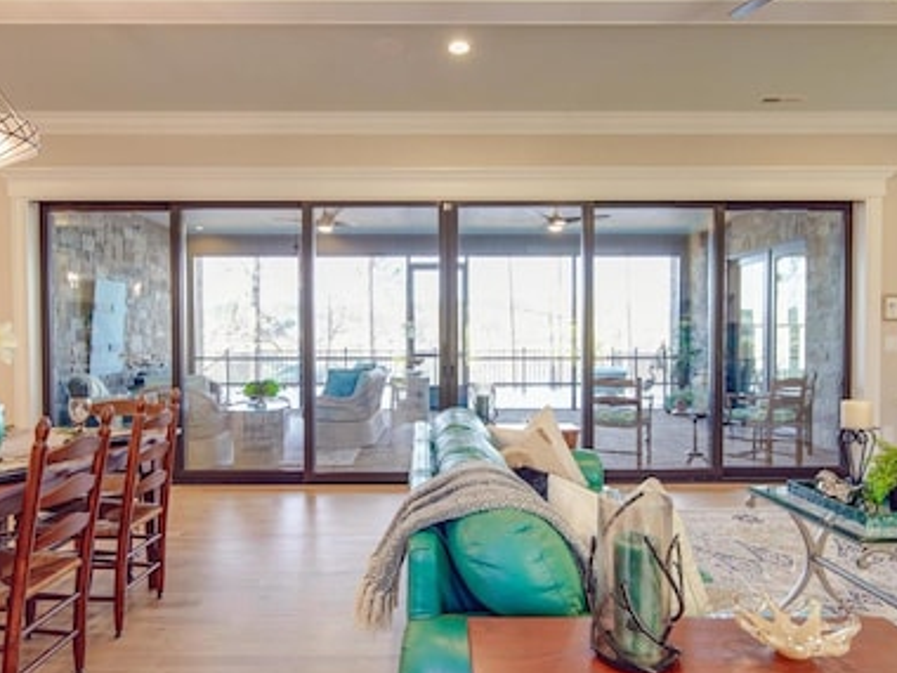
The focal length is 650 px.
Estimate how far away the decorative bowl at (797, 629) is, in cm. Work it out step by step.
Edge pixels: (740, 629), (858, 617)
Actual size: about 21.4 cm
Apparent size = sqrt((858 - 740)^2 + (629 - 617)^2) = 119 px
Depth = focal length * actual size / apparent size = 650 * 21.4 / 119 = 116.9 cm
